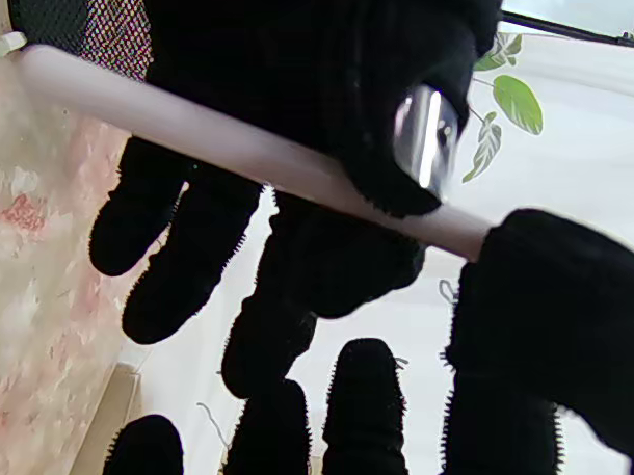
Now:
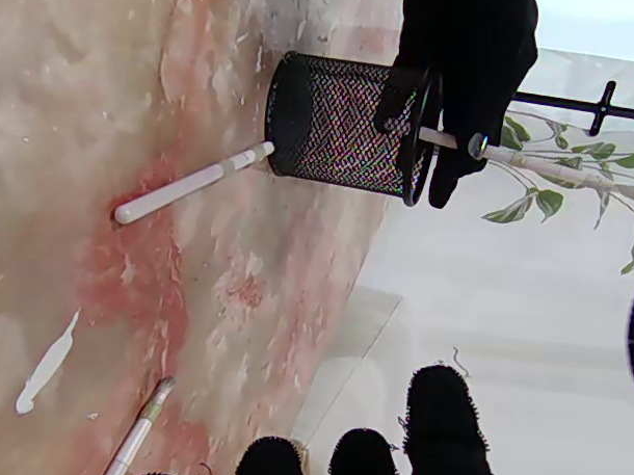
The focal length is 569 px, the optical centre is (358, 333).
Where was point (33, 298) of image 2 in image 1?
out of view
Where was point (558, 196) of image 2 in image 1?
hidden
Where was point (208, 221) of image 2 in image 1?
out of view
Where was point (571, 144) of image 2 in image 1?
hidden
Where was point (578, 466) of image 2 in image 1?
[412, 373]
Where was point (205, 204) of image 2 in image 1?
out of view
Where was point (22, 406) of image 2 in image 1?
out of view
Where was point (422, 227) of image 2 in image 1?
hidden
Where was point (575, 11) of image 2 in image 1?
out of view
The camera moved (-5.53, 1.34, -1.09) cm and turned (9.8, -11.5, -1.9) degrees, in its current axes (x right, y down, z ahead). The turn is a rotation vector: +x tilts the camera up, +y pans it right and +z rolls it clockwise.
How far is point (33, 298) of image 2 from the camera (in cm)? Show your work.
In image 1: out of view, so can't triangulate
Depth by eye: about 20.9 cm
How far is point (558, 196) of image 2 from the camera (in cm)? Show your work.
In image 1: hidden, so can't triangulate
Depth by eye: about 90.5 cm
